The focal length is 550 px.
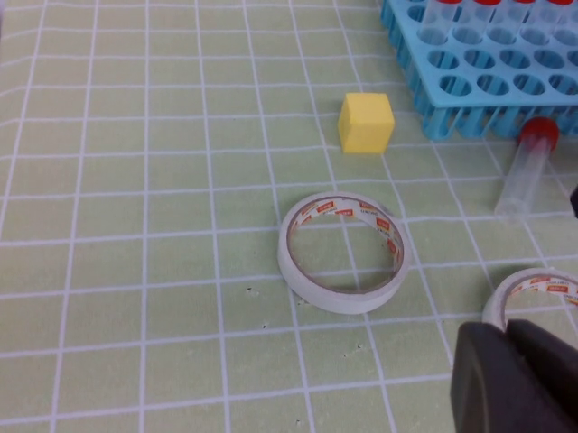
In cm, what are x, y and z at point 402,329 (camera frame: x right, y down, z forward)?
(7.6, 7.3, 37.6)

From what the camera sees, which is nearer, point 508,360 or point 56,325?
point 508,360

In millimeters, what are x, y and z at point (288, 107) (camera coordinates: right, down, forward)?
(-3, -106, 503)

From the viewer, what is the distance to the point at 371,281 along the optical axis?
396 mm

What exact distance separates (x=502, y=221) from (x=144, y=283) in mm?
282

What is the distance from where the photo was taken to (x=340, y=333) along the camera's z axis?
36.9 cm

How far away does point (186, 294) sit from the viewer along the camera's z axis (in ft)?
1.232

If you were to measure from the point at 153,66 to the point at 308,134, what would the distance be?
0.166 m

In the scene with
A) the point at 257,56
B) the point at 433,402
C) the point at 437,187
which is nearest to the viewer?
the point at 433,402

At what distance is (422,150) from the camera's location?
1.593 ft

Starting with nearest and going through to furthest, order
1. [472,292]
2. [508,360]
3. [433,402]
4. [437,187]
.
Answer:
1. [508,360]
2. [433,402]
3. [472,292]
4. [437,187]

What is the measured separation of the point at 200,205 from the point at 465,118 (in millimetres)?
249

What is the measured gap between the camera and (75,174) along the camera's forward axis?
0.431 metres

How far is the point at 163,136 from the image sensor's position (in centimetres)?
46.6

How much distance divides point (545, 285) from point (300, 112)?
25.0 cm

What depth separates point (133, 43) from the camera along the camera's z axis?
1.766ft

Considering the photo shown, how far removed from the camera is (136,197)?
42.3cm

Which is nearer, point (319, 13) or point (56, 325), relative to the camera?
point (56, 325)

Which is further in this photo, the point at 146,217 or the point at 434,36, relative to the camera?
the point at 434,36

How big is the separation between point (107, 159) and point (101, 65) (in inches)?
4.81

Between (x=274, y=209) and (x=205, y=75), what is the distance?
17.3 cm

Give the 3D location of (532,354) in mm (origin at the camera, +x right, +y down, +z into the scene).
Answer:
(43, 23, 98)

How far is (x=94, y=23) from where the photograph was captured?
0.552 m
